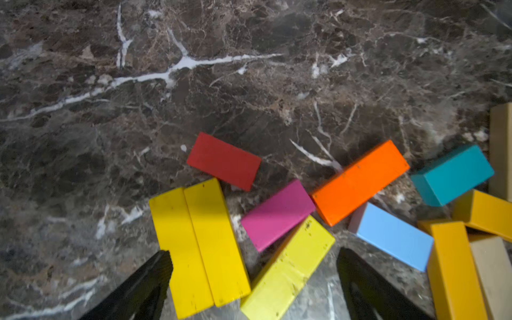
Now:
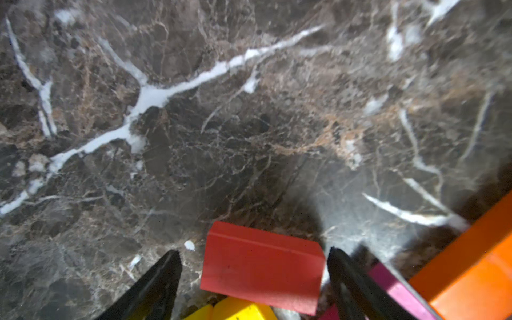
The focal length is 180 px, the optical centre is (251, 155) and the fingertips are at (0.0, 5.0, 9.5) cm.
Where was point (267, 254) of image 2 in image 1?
[230, 151]
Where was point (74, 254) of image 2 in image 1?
[105, 138]
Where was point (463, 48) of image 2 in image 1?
[346, 81]
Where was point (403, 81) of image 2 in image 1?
[317, 88]
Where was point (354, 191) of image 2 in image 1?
[285, 136]
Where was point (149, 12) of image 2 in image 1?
[198, 24]
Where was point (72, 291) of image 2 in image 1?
[92, 162]
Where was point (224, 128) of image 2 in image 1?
[222, 87]
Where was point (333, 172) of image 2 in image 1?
[276, 124]
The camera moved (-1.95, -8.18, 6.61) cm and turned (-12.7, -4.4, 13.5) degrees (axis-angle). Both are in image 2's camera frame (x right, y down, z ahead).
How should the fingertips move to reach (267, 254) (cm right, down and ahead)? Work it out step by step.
Same point in image 1: (230, 151)
Lens distortion: small
Corrected for the turn = (230, 151) rotated by (12.7, 4.4, -13.5) degrees = (238, 114)
Parallax in y = 114 - 254 = -140 px
Pixels from centre = 114 - 155 = -41 px
Depth = (focal length * move down - pixels from centre * move ahead) / parallax = (180 * (-8.18) - (-41) * 6.61) / (-140) = (-1472.4 - (-271.01)) / (-140) = -1201.39 / (-140) = 8.6 cm
Right of the camera ~ 0.8 cm
Down from the camera ~ 4.4 cm
Offset = (right, down, depth) - fingertips = (0.8, 4.4, 8.6) - (0.0, 5.0, 9.5) = (0.8, -0.6, -0.9) cm
Between the fingers? yes
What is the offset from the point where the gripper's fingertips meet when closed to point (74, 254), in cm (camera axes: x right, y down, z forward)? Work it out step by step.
Same point in image 1: (105, 138)
Lens distortion: small
Corrected for the turn = (105, 138) rotated by (12.7, 4.4, -13.5) degrees = (119, 131)
Parallax in y = 131 - 254 = -123 px
Pixels from centre = 131 - 155 = -24 px
Depth = (focal length * move down - pixels from centre * move ahead) / parallax = (180 * (-8.18) - (-24) * 6.61) / (-123) = (-1472.4 - (-158.64)) / (-123) = -1313.76 / (-123) = 10.7 cm
Right of the camera ~ -10.6 cm
Down from the camera ~ 5.6 cm
Offset = (right, down, depth) - fingertips = (-10.6, 5.6, 10.7) - (0.0, 5.0, 9.5) = (-10.6, 0.6, 1.2) cm
Between the fingers? no
